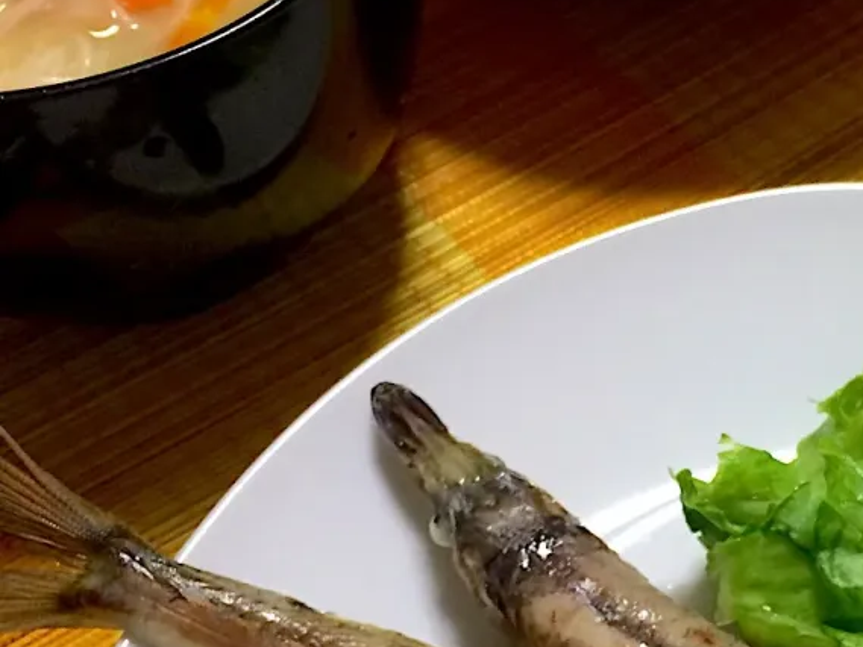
Estimate the distance between the camera and the fish head at <472, 496>.
A. 662mm B. 340mm
=> B.
